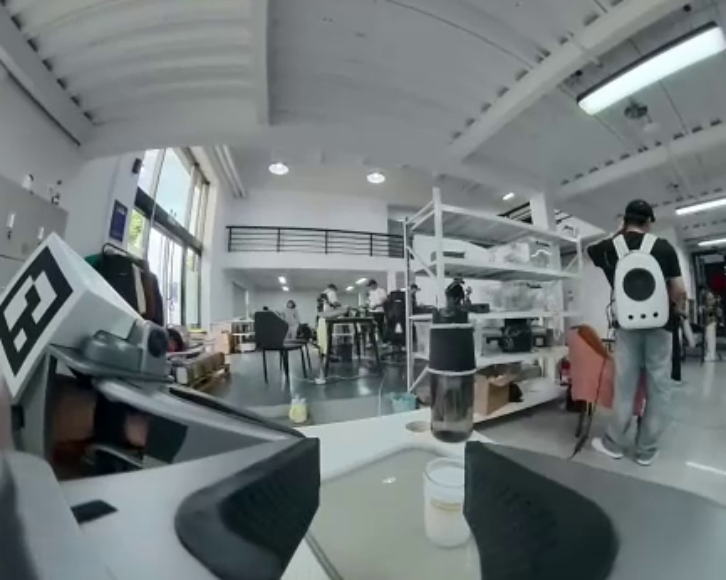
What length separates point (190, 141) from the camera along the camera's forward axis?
209.8cm

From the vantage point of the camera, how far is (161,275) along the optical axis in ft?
14.413

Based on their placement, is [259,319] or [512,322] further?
[259,319]

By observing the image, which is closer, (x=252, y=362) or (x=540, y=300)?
(x=540, y=300)

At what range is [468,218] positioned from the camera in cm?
209.8

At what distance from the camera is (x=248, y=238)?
6.552 m

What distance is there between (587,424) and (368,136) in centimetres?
351.1

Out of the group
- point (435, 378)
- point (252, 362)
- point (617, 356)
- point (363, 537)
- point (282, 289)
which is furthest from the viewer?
point (282, 289)

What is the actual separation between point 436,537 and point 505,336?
2.343 meters

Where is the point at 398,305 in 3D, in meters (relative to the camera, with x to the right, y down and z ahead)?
(0.579, 0.260, 4.163)

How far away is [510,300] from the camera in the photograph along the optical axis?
2.163m

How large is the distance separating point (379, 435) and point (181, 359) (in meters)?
2.642

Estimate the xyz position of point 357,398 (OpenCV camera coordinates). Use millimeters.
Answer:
(-68, 1108, 2469)

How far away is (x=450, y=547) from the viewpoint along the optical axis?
17.1 centimetres

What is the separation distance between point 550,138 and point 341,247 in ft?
16.644

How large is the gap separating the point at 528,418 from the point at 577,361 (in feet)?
2.622

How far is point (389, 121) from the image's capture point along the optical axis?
7.877 ft

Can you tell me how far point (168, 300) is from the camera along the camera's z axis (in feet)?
15.134

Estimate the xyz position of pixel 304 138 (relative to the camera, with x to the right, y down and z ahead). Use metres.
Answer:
(-0.581, -1.455, 2.290)

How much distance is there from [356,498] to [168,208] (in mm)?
6116

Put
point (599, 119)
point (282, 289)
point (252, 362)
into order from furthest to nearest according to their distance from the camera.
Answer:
point (282, 289)
point (252, 362)
point (599, 119)

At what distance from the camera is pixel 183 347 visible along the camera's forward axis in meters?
2.476
